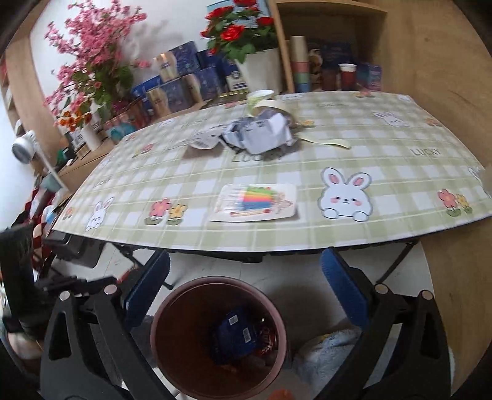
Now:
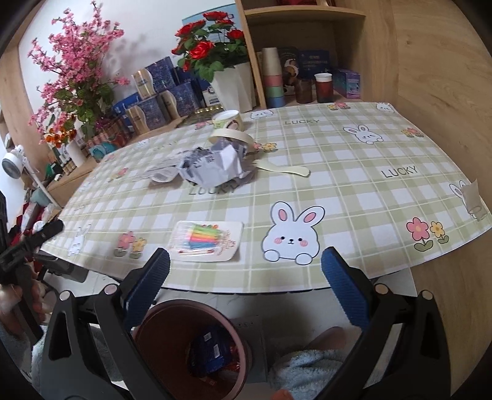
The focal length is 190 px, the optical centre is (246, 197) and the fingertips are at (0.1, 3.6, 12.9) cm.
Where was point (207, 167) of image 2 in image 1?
[258, 132]
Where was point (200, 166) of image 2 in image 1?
[251, 130]
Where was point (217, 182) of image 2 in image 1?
[267, 147]
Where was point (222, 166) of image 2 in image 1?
[273, 132]
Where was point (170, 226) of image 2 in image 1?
[215, 191]
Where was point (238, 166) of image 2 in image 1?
[287, 133]
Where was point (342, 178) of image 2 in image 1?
[379, 152]
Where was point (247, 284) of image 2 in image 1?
[311, 240]
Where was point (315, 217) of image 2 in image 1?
[363, 182]
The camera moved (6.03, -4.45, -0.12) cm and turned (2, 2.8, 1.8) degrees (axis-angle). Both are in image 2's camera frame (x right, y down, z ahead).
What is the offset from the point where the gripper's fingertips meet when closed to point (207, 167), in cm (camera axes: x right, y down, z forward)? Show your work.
Same point in image 1: (258, 132)
Lens distortion: small
With the camera's turn undone = (258, 132) rotated by (-2, -2.8, -1.8) degrees = (247, 139)
Disparity in x = 247 − 207 = 40 px
Pixels from centre = 247 − 246 = 1 px
Depth = (focal length × move right − pixels from centre × move ahead) / disparity = (190 × 6.03 − 1 × (-0.12)) / 40 = (1145.7 − (-0.12)) / 40 = 1145.82 / 40 = 28.6 cm
Right of the camera = (x − centre x) × depth / focal length = (207 − 246) × 28.6 / 190 = -5.9 cm
Down from the camera = (y − centre y) × depth / focal length = (167 − 197) × 28.6 / 190 = -4.5 cm
From the fingertips = (right, down, depth) − fingertips = (-5.9, -4.5, 28.6) − (0.1, 3.6, 12.9) = (-6.0, -8.1, 15.7) cm
Between the fingers? no
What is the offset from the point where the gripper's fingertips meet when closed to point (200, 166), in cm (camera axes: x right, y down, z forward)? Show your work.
Same point in image 1: (251, 130)
Lens distortion: small
With the camera's turn undone = (251, 130) rotated by (-2, -2.8, -1.8) degrees = (240, 137)
Disparity in x = 240 − 200 = 40 px
Pixels from centre = 240 − 246 = -6 px
Depth = (focal length × move right − pixels from centre × move ahead) / disparity = (190 × 6.03 − (-6) × (-0.12)) / 40 = (1145.7 − 0.72) / 40 = 1144.98 / 40 = 28.6 cm
Right of the camera = (x − centre x) × depth / focal length = (200 − 246) × 28.6 / 190 = -6.9 cm
Down from the camera = (y − centre y) × depth / focal length = (166 − 197) × 28.6 / 190 = -4.7 cm
From the fingertips = (right, down, depth) − fingertips = (-6.9, -4.7, 28.6) − (0.1, 3.6, 12.9) = (-7.0, -8.3, 15.7) cm
Between the fingers? no
